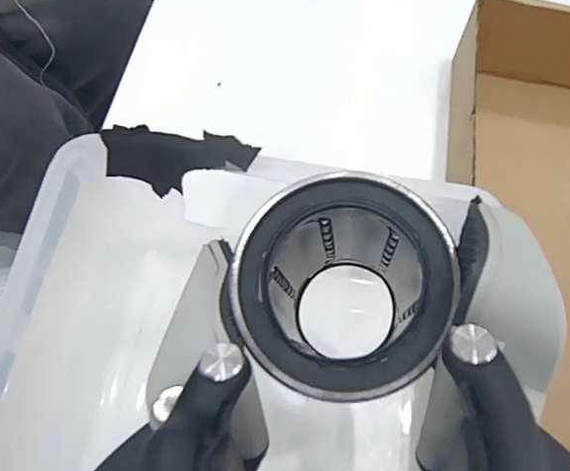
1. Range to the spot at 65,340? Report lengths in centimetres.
Maybe 27.8 cm.
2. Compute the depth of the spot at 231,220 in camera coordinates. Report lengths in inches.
The camera is 10.1 in from the spot at 231,220.
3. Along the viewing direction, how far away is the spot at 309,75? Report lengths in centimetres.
The spot at 309,75 sits about 36.0 cm away.
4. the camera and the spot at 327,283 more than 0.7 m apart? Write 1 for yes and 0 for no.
0
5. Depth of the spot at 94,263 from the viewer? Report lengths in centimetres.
That's 29.6 cm.
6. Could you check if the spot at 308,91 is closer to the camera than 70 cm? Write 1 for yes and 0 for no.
1
